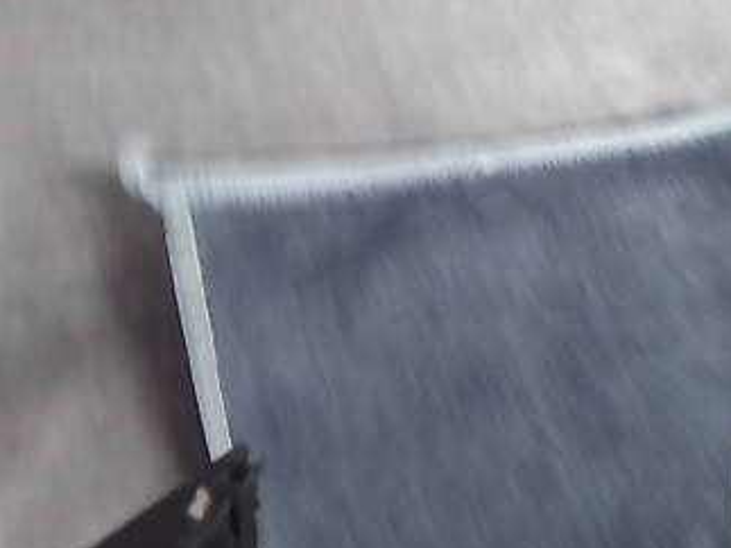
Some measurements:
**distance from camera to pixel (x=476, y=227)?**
Around 0.29 meters.

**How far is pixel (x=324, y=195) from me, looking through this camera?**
Around 0.27 meters.

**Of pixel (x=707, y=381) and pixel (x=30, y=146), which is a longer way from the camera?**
Pixel (x=707, y=381).

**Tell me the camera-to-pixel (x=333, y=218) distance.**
Around 0.27 meters.

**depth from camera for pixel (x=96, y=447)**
Around 0.22 meters.

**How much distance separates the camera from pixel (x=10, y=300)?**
Around 0.22 meters.

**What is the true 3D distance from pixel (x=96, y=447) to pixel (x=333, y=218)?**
Around 0.08 meters.

